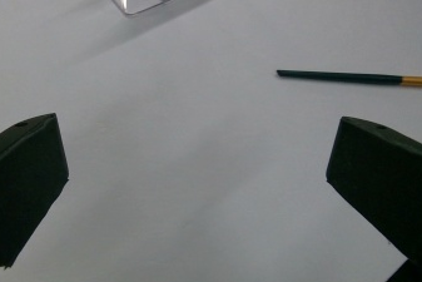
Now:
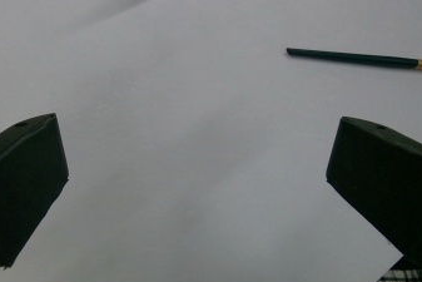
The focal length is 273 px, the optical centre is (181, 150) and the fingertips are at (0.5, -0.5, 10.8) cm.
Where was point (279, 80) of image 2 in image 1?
[272, 100]
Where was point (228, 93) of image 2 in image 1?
[223, 113]
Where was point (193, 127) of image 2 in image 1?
[191, 146]
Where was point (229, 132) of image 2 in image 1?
[226, 150]
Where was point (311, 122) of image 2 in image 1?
[304, 138]
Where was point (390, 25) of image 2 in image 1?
[372, 46]
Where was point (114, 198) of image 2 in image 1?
[115, 213]
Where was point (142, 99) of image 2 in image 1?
[142, 121]
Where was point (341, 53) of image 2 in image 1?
[328, 72]
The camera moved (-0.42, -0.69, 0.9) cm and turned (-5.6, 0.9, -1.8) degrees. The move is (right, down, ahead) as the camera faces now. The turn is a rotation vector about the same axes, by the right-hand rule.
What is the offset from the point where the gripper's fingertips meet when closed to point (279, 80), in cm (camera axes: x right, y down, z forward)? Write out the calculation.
Match in image 1: (272, 100)
Lens distortion: small
Without the rotation = (272, 100) rotated by (5.6, -0.9, 1.8) degrees = (271, 75)
Parallax in x = 271 - 279 = -8 px, too small to triangulate
Depth ≈ 21.6 cm
Right of the camera = (x - centre x) * depth / focal length = (279 - 181) * 21.6 / 273 = 7.8 cm
Down from the camera = (y - centre y) * depth / focal length = (80 - 150) * 21.6 / 273 = -5.5 cm
Offset = (right, down, depth) - fingertips = (7.8, -5.5, 21.6) - (0.5, -0.5, 10.8) = (7.3, -5.0, 10.8) cm
If I closed now, would that point be between the fingertips? no
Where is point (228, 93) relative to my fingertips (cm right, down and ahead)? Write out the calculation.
Match in image 1: (223, 113)
Lens distortion: small
Without the rotation = (223, 113) rotated by (5.6, -0.9, 1.8) degrees = (221, 87)
Parallax in x = 221 - 228 = -7 px, too small to triangulate
Depth ≈ 20.9 cm
Right of the camera = (x - centre x) * depth / focal length = (228 - 181) * 20.9 / 273 = 3.6 cm
Down from the camera = (y - centre y) * depth / focal length = (93 - 150) * 20.9 / 273 = -4.4 cm
Offset = (right, down, depth) - fingertips = (3.6, -4.4, 20.9) - (0.5, -0.5, 10.8) = (3.1, -3.9, 10.1) cm
If I closed now, would that point be between the fingertips? no
